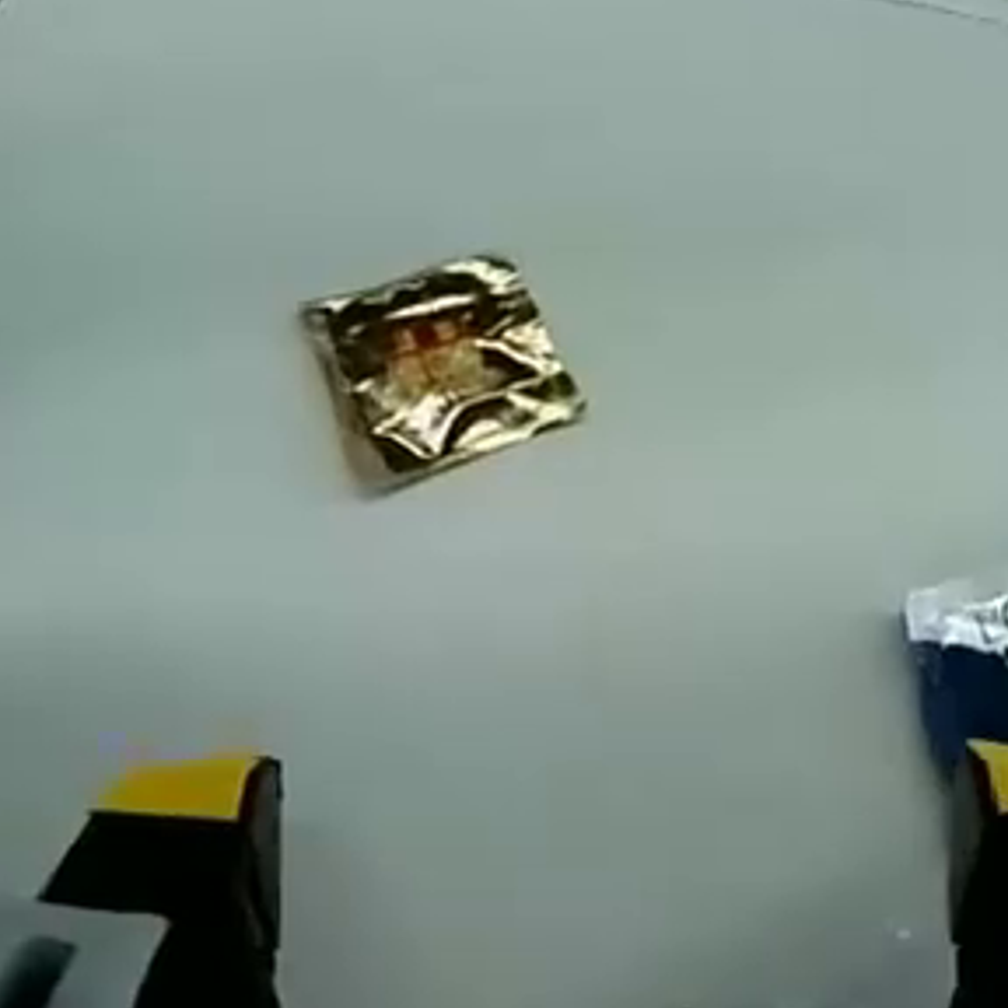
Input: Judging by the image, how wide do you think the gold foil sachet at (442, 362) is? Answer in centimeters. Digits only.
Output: 6.0
